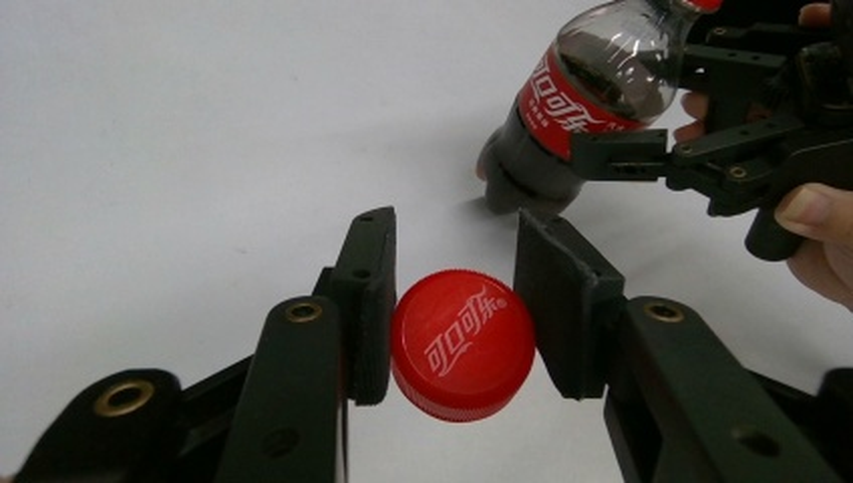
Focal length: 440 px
> Which of the bottle or the red cap near [463, 347] is the shorter distance from the camera?
The closer one is the red cap.
> From the camera, how far is the red label?
Roughly 213 millimeters.
> Quick one: is the red cap near [463, 347] under 40 millimeters wide?
yes
